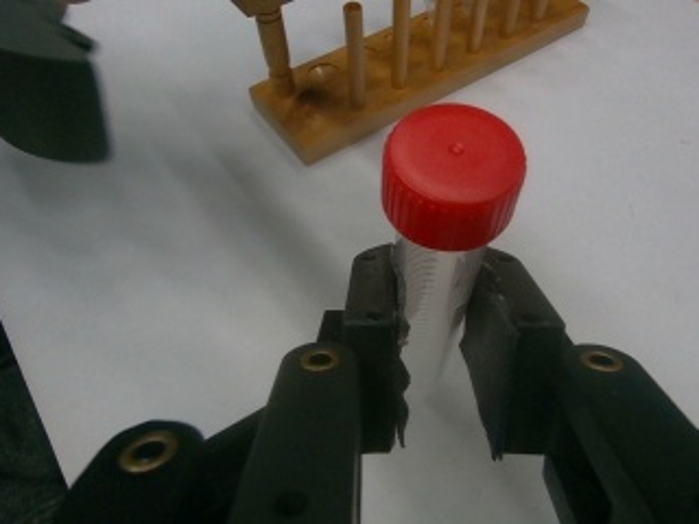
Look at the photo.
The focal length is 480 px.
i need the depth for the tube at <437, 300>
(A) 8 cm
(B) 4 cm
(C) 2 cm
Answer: (A)
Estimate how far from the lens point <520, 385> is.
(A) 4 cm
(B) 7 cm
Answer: (B)
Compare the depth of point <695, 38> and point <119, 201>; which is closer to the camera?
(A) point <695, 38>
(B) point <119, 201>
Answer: (B)
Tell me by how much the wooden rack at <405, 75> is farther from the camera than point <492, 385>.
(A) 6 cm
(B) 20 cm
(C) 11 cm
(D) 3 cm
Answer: (B)
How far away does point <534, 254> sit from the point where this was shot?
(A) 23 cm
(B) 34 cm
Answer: (A)
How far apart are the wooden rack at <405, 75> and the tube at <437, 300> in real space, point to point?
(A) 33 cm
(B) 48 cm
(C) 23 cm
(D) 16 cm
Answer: (C)
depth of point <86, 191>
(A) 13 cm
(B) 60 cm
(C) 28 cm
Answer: (C)
